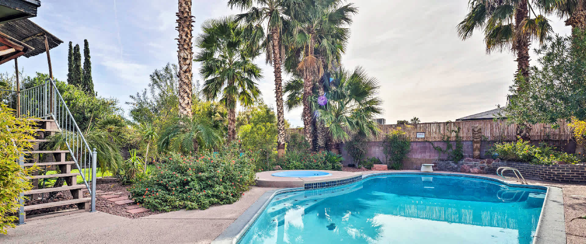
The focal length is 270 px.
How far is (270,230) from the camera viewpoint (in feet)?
14.6

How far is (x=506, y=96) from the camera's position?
336 inches

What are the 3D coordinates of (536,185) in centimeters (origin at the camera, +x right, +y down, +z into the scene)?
(652, 171, 733)

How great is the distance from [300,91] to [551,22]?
912 cm

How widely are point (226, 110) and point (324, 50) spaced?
19.0 feet

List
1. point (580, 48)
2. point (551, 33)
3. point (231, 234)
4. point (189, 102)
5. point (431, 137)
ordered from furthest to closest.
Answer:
point (431, 137)
point (551, 33)
point (189, 102)
point (580, 48)
point (231, 234)

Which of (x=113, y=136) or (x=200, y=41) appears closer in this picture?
(x=113, y=136)

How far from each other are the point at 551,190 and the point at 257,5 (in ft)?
34.9

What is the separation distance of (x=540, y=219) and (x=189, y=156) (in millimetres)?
6245

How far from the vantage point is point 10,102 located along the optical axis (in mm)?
8375

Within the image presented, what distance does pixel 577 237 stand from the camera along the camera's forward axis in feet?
10.4

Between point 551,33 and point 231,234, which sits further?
point 551,33

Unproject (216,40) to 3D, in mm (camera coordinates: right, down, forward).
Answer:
(-3036, -3243, 10914)

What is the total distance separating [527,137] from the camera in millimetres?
9844

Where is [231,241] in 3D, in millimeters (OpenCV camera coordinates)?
(-697, 1354, 3102)

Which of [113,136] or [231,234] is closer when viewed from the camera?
[231,234]

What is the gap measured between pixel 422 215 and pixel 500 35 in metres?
8.37

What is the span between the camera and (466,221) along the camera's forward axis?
5.01 m

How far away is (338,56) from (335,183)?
21.0 feet

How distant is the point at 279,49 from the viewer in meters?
11.1

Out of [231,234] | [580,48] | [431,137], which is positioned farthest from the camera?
[431,137]

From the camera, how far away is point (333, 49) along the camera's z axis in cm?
1120

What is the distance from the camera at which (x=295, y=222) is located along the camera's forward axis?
16.2 ft
